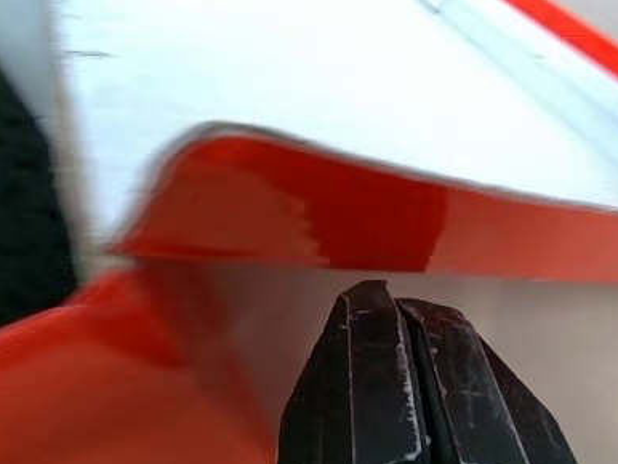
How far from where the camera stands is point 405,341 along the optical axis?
0.234 ft

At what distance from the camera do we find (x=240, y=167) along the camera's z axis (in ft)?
0.209

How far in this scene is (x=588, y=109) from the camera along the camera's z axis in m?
0.156

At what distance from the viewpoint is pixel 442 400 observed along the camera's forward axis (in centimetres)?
6.4

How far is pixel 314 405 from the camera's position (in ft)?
0.213

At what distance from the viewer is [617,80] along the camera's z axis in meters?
0.152

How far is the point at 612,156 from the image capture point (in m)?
0.149

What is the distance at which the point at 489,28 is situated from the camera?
0.187m

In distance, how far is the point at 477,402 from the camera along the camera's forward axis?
0.213 feet
